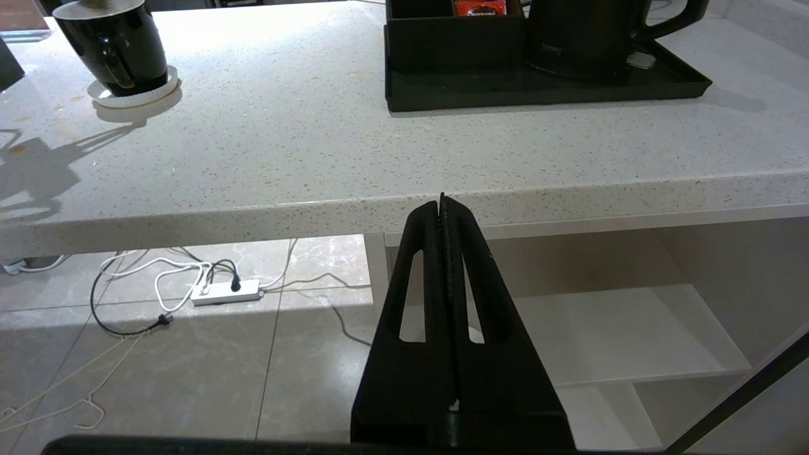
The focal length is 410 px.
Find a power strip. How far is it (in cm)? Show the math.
Location: (215, 294)
Opposite edges: (190, 296), (260, 289)
Span in pixels = √((260 - 190)² + (296 - 289)²) = 70 px
Actual span ≈ 22.3 cm
Depth = focal length × actual span / span in pixels = 410 × 22.3 / 70 = 130.6 cm
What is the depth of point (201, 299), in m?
1.265
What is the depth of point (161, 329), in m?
1.210
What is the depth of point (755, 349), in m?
0.581
